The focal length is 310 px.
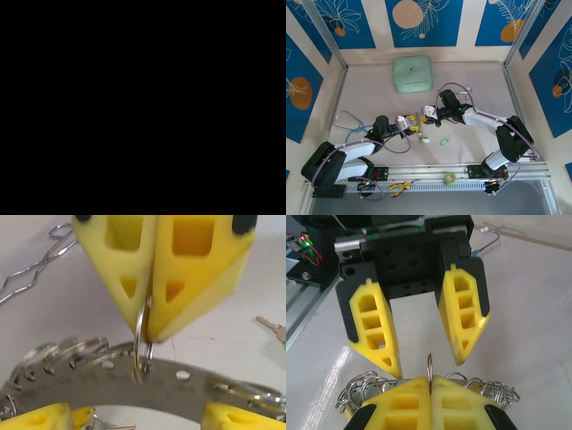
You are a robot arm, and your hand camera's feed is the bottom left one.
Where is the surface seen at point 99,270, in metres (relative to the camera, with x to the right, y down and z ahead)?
(-0.012, -0.015, 0.087)

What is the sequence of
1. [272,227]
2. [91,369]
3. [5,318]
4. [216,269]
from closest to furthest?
[216,269] → [91,369] → [5,318] → [272,227]

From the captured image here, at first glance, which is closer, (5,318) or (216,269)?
(216,269)

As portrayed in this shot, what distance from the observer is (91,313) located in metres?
0.33

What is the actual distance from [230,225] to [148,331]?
0.116ft

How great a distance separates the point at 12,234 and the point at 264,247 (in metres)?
0.41

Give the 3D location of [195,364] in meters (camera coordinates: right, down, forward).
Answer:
(0.043, 0.034, 0.261)

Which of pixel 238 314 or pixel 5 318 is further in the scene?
pixel 5 318

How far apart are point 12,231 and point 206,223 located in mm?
536

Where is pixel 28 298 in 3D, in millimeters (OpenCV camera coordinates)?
(-140, -29, 374)

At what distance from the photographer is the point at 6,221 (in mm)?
577

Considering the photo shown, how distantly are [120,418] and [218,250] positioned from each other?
0.18 meters

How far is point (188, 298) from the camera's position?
0.08m

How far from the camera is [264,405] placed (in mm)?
95

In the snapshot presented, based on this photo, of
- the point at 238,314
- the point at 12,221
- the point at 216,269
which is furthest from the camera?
the point at 12,221

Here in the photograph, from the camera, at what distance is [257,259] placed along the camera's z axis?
0.35 meters

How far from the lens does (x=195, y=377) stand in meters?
0.10

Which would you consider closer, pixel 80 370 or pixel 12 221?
pixel 80 370

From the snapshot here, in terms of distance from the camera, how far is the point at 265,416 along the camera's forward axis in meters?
0.10

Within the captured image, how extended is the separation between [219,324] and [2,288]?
0.907 ft

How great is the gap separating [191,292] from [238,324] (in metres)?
0.21

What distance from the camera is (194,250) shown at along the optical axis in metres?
0.09

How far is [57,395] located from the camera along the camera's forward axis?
0.11m
